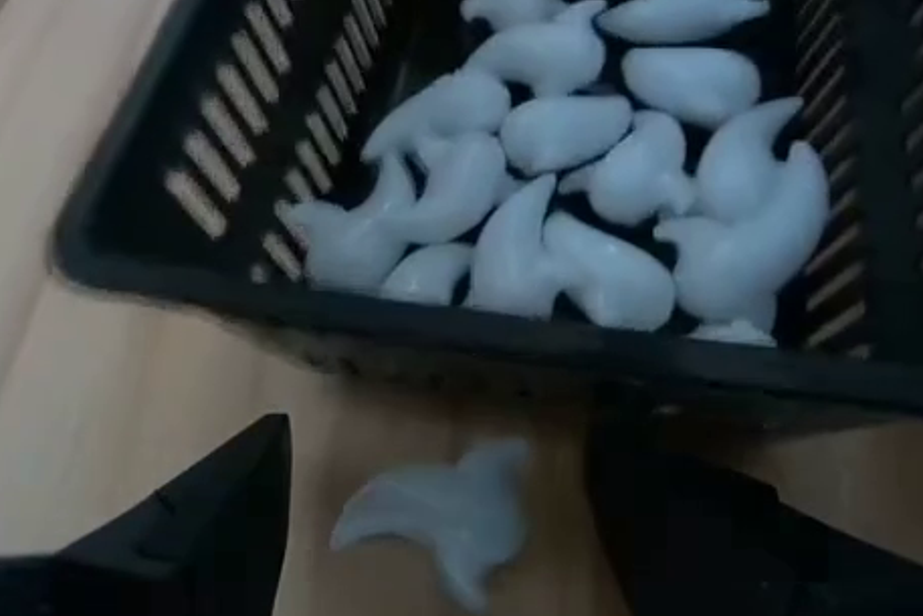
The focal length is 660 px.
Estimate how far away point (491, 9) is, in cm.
14.3
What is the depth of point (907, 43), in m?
0.098
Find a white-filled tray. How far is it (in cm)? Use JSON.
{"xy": [893, 231], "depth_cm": 9.1}
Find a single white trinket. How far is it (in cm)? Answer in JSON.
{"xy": [439, 524], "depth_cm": 10.6}
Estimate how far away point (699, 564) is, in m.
0.077
